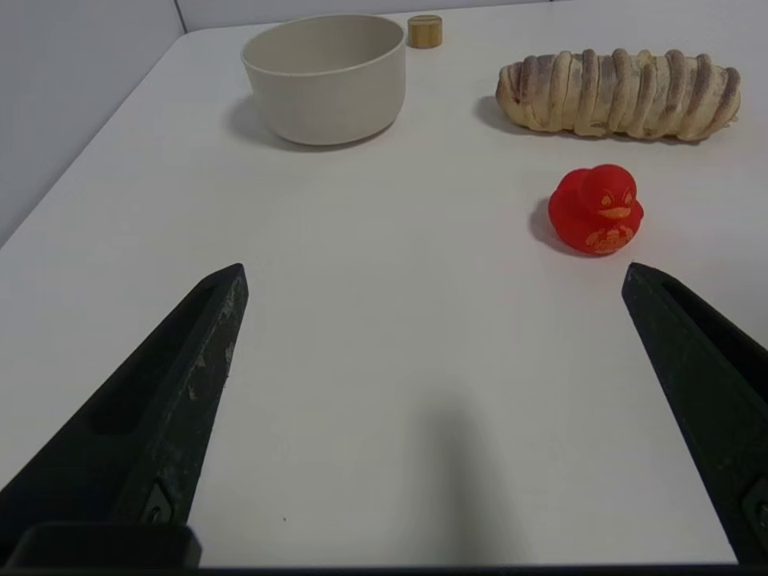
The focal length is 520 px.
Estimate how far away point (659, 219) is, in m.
0.277
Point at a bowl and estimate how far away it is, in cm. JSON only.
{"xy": [324, 75], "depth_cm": 30.8}
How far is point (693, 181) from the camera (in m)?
0.298
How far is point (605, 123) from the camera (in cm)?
33.0
